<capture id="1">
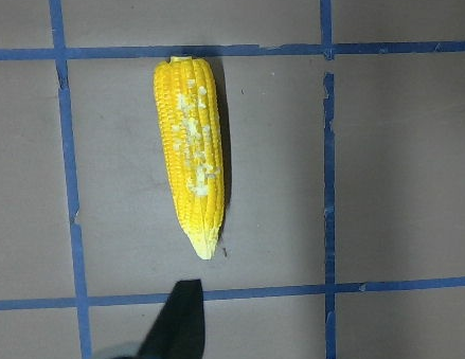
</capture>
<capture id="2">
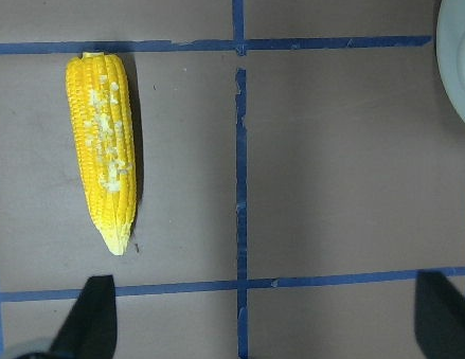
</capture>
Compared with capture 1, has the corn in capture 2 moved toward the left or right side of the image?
left
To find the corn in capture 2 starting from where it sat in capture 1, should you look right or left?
left
